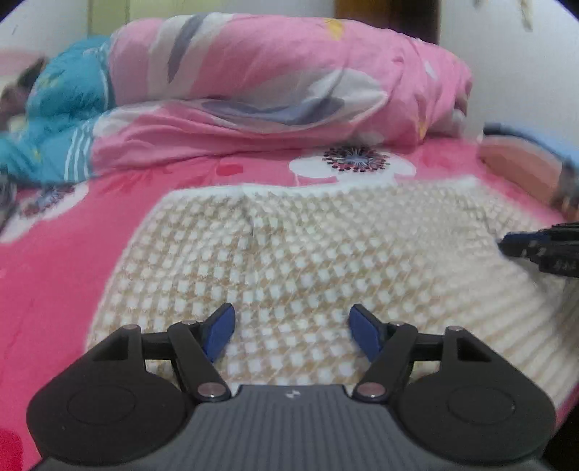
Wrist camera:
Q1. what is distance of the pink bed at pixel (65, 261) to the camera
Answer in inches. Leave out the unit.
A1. 8.5

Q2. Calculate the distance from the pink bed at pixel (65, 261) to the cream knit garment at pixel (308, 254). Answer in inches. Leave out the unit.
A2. 10.1

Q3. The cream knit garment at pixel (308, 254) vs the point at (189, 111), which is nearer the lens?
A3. cream knit garment at pixel (308, 254)

